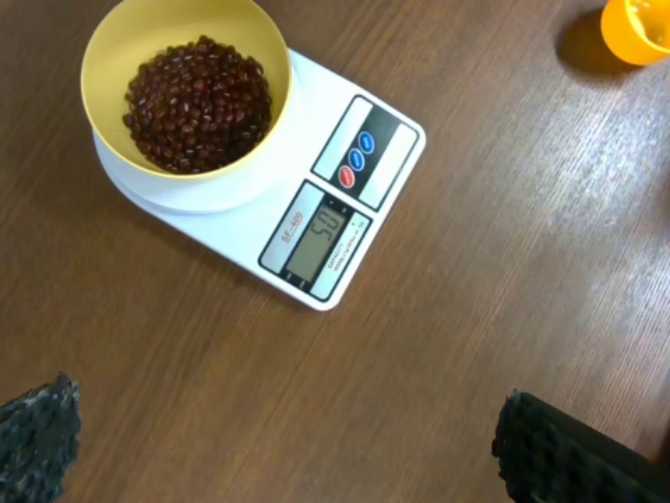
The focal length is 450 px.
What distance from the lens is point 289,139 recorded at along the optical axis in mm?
307

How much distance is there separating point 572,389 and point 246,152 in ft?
0.925

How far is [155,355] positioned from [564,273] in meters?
0.303

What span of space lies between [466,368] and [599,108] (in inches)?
9.00

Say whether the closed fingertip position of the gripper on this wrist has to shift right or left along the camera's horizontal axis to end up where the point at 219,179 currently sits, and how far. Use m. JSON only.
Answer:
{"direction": "left", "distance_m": 0.065}

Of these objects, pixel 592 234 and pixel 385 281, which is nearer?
pixel 385 281

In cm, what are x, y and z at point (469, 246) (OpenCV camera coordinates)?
(9.8, -0.4, 34.4)

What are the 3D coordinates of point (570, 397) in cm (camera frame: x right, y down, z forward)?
(16.6, 10.4, 33.6)

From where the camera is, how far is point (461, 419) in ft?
1.067

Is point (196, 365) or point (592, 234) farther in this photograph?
point (592, 234)

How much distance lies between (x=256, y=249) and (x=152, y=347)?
102 mm

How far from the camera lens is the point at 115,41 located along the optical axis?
26.1 centimetres

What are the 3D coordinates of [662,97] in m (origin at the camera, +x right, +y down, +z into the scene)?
(0.257, -0.122, 0.378)

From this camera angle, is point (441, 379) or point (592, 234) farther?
point (592, 234)

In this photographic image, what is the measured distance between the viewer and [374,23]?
0.362m

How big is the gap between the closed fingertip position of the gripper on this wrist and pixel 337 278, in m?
0.219

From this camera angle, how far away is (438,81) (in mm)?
360

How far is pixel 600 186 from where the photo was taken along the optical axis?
361 mm

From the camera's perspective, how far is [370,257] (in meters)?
0.334

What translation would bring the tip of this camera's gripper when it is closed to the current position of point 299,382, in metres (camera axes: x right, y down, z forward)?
(-0.016, 0.057, 0.222)

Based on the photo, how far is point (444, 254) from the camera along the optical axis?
0.341 meters

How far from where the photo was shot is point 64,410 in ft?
0.281

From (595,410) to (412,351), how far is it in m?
0.137

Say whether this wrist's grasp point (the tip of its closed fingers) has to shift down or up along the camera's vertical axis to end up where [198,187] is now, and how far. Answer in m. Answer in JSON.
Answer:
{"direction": "up", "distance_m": 0.075}

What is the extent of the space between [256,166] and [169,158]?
5.5 centimetres
